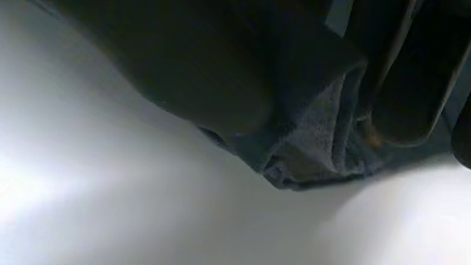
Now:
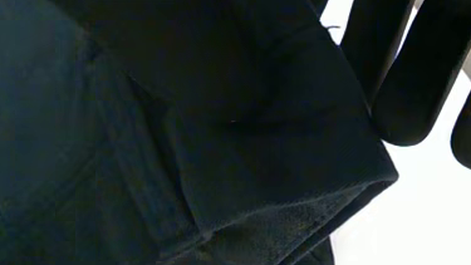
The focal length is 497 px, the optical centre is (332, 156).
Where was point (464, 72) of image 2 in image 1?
out of view
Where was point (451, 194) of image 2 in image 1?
out of view
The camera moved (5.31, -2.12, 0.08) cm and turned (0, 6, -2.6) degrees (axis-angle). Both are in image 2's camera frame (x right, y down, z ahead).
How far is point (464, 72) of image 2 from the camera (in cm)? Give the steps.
In image 1: out of view, so can't triangulate
Depth ≈ 65.6 cm
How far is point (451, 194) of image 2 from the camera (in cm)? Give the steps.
In image 1: out of view, so can't triangulate
Depth ≈ 45.5 cm
